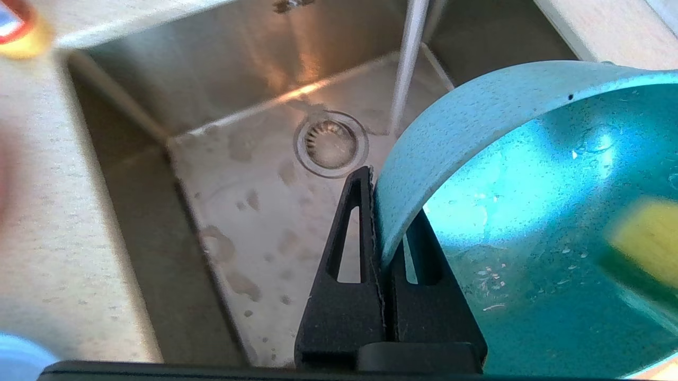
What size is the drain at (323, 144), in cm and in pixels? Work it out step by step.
Real size ≈ 11.7 cm
Edges: (295, 144), (367, 144)
Size in the image = 367 − 295 = 72 px
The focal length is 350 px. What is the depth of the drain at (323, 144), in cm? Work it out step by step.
Depth = focal length × real size ÷ size in the image = 350 × 11.7 ÷ 72 = 56.9 cm
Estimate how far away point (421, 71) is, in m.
0.601
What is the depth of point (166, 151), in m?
0.510
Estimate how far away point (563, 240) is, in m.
0.147
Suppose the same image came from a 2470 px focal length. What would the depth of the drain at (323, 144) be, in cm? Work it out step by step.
Depth = focal length × real size ÷ size in the image = 2470 × 11.7 ÷ 72 = 401.4 cm
